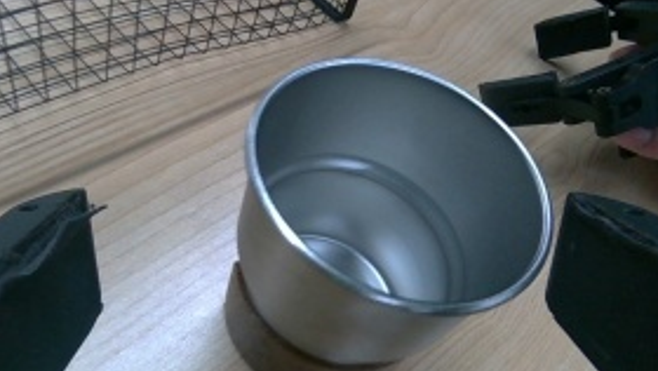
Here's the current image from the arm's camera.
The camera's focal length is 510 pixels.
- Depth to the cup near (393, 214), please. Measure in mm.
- approximately 184 mm
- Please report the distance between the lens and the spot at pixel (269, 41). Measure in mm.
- approximately 282 mm
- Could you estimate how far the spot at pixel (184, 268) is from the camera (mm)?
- approximately 184 mm
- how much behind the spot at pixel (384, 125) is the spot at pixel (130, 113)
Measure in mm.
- approximately 56 mm
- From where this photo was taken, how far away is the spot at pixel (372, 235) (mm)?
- approximately 190 mm
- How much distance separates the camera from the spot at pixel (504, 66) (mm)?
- approximately 334 mm
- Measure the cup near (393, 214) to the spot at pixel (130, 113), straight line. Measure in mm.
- approximately 125 mm
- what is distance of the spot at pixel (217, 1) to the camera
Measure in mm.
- approximately 288 mm
